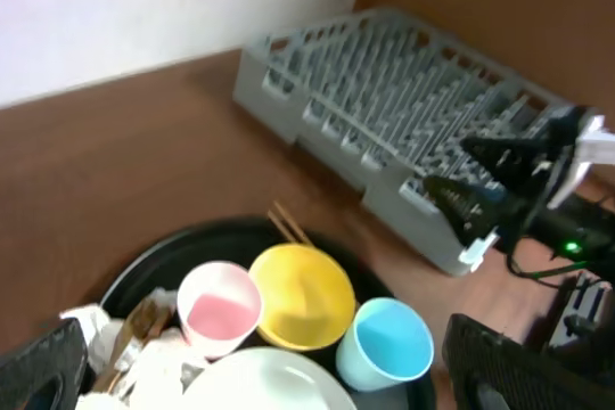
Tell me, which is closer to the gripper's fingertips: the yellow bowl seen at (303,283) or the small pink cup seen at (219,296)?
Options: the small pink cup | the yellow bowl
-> the small pink cup
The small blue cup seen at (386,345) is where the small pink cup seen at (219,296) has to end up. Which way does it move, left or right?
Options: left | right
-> right
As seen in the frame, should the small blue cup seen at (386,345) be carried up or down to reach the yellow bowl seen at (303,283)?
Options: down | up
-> up
